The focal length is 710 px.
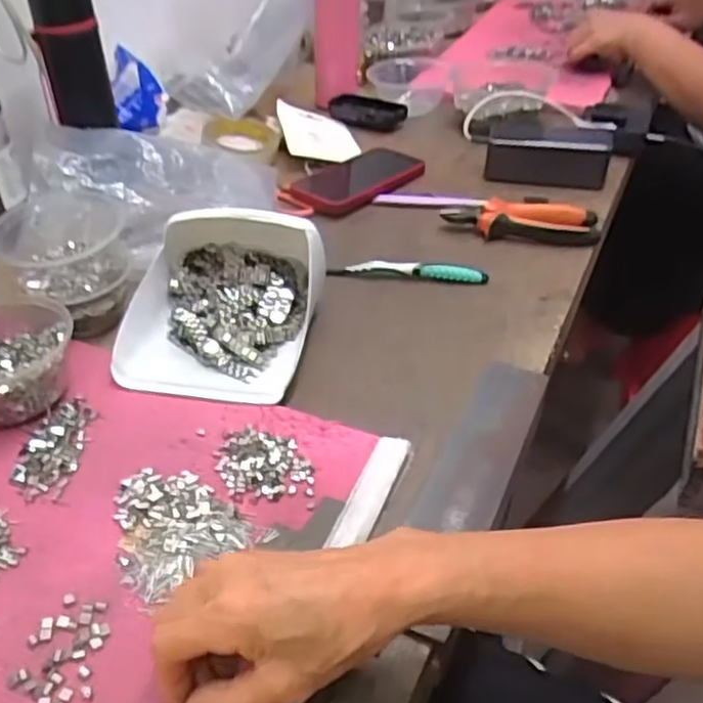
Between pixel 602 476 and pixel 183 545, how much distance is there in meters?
0.679

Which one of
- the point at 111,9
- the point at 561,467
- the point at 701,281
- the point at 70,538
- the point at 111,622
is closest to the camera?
the point at 111,622

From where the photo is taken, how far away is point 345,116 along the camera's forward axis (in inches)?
38.80

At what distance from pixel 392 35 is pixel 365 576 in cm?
107.4

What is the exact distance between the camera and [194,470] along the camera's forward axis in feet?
1.569

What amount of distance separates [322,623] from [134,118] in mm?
736

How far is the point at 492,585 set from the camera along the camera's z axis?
336 millimetres

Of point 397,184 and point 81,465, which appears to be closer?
point 81,465

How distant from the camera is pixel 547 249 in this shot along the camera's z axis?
2.382 ft

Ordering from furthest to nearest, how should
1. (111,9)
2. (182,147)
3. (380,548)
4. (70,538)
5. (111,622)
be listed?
1. (111,9)
2. (182,147)
3. (70,538)
4. (111,622)
5. (380,548)

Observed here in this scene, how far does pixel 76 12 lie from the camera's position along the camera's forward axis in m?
0.731

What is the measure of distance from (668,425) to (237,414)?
23.39 inches

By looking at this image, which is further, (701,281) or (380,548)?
(701,281)

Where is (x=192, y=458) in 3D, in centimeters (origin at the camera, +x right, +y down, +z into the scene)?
(-11.3, 7.6, 48.7)

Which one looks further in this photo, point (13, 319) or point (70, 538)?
point (13, 319)

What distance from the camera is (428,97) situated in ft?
3.348

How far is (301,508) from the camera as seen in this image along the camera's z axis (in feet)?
1.495

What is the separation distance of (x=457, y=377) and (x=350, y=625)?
11.24 inches

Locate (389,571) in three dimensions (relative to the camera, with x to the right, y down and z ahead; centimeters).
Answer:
(1.6, 10.4, 33.5)

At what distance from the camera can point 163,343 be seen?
592 millimetres

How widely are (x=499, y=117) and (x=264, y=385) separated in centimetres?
57.6

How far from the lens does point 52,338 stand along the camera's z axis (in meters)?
0.537

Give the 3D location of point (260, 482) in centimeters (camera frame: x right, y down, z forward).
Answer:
(-6.2, 8.8, 46.6)
